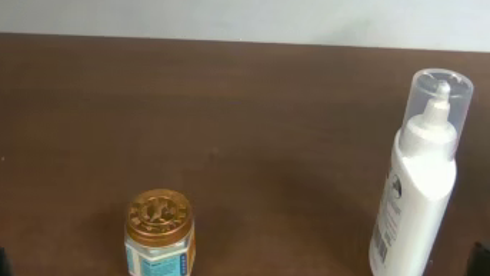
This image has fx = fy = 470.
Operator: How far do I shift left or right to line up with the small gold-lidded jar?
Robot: Left 0.047 meters.
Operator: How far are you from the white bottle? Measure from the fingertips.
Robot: 0.171 meters.
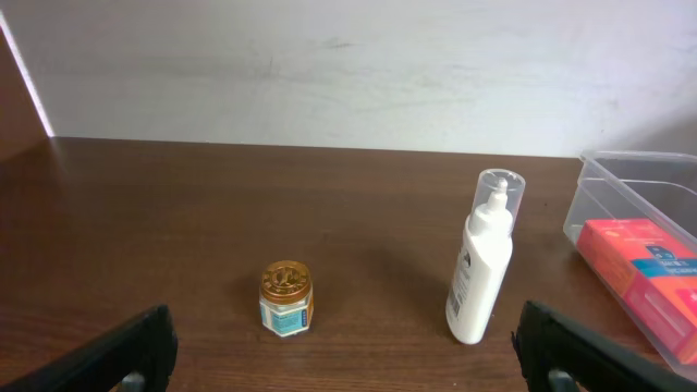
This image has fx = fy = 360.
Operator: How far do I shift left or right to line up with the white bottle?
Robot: Right 0.093 meters.
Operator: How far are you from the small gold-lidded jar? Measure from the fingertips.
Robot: 0.183 meters.
